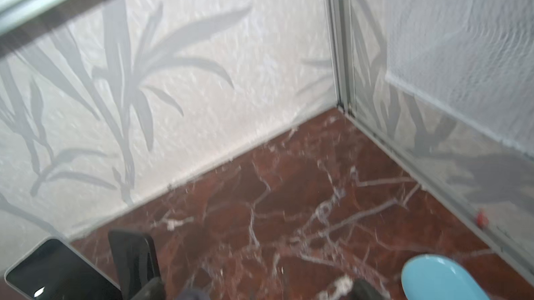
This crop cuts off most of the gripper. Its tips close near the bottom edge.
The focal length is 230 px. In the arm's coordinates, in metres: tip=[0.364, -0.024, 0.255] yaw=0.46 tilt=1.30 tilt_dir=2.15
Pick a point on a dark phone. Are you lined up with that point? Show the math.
Dark phone: pixel (58, 280)
Going straight down, the gripper lands: below the picture
Error right in the picture ≈ -0.348 m
Error up in the picture ≈ 0.086 m
Picture right, in the arm's axes = (cos(yaw), sin(yaw)) = (cos(0.46), sin(0.46)) = (0.896, 0.444)
Picture up, in the arm's axes = (-sin(yaw), cos(yaw)) = (-0.444, 0.896)
Move = error right × picture right + error up × picture up = -0.348 × (0.896, 0.444) + 0.086 × (-0.444, 0.896) = (-0.350, -0.077) m
Target = tip + move = (0.364, -0.024) + (-0.350, -0.077) = (0.014, -0.101) m
Distance to move = √((-0.350)² + (-0.077)²) = 0.358 m
Lined up (within 0.02 m)? 0.358 ≥ 0.02, so no
